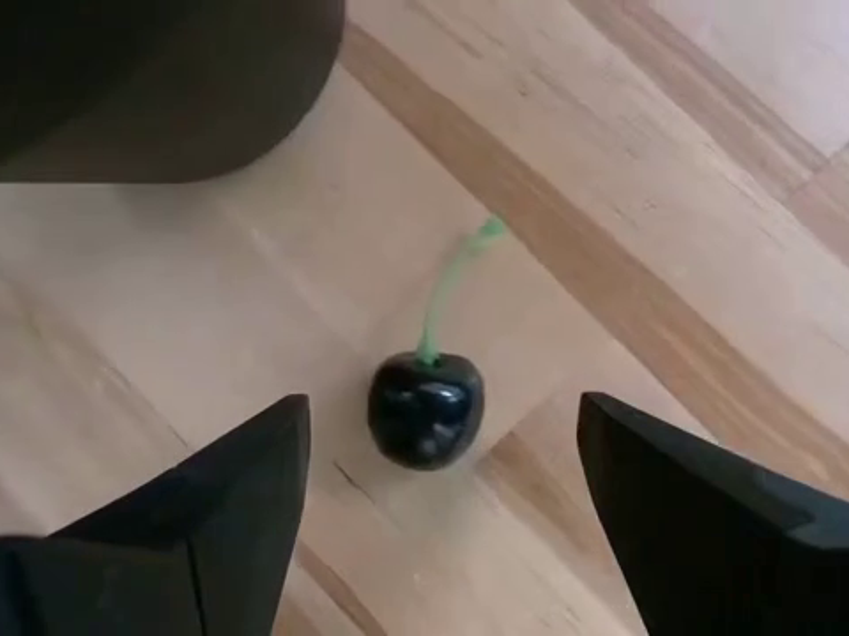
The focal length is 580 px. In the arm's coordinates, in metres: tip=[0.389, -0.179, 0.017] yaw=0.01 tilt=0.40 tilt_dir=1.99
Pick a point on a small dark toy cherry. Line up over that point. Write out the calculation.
Small dark toy cherry: pixel (425, 410)
Spot straight below the gripper: (453, 413)
Error right in the image ≈ -0.005 m
Error up in the image ≈ 0.000 m
Image right, in the arm's axes = (cos(yaw), sin(yaw)) = (cos(0.01), sin(0.01)) = (1.000, 0.010)
Image up, in the arm's axes = (-sin(yaw), cos(yaw)) = (-0.010, 1.000)
Move = error right · image right + error up · image up = -0.005 · (1.000, 0.010) + 0.000 · (-0.010, 1.000) = (-0.005, 0.000) m
Goal = tip + move = (0.389, -0.179) + (-0.005, 0.000) = (0.384, -0.179) m
Distance to move = √((-0.005)² + 0.000²) = 0.005 m
Lined up before moving (within 0.02 m)? 0.005 < 0.02, so yes
